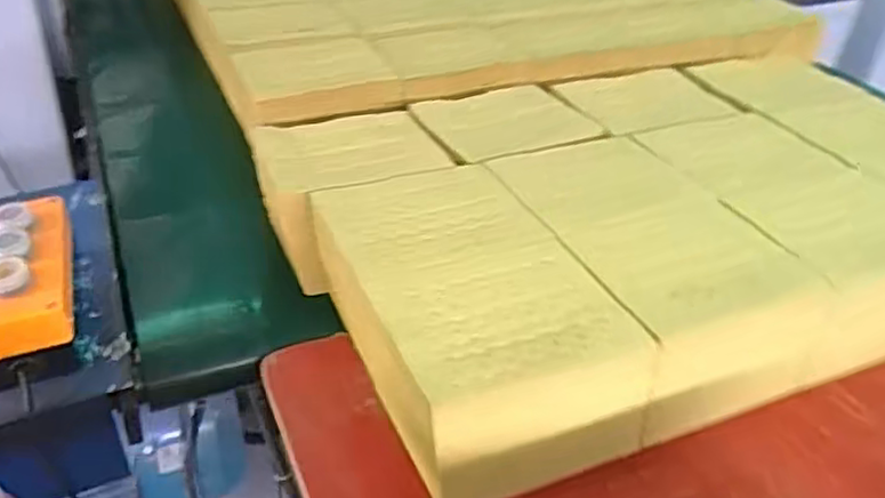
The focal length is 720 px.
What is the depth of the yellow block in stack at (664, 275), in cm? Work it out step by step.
Edge pixels: (596, 140), (749, 408)
Physical size ≈ 26.7 cm
Apparent size = sqrt((749 - 596)^2 + (408 - 140)^2) = 309 px
Depth = focal length * physical size / apparent size = 720 * 26.7 / 309 = 62.2 cm
